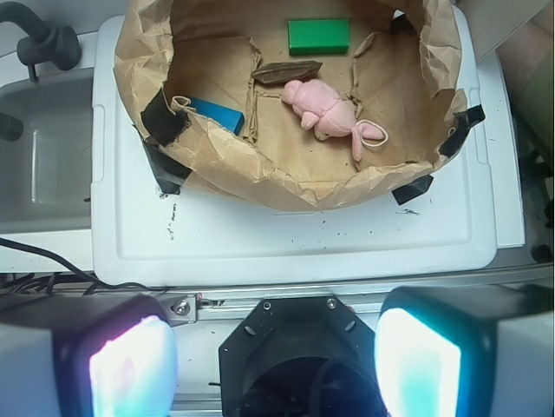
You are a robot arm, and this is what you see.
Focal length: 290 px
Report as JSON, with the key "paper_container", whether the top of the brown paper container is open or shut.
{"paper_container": "open"}
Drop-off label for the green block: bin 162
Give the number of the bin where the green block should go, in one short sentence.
The green block should go in bin 162.
Straight-line distance, the surface at (129, 65) to the surface at (373, 270)? Report lengths in millimeters. A rough figure will do. Write numbers in words.
Two hundred sixty-seven millimetres
Camera-to-surface at (418, 267) range? Report lengths in millimeters. A rough figure will do. Write numbers in words.
Two hundred seventy-five millimetres
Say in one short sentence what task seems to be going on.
The gripper seems to be about to pick items out of a paper-lined container, or put them into it.
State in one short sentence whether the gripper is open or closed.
The gripper is open.
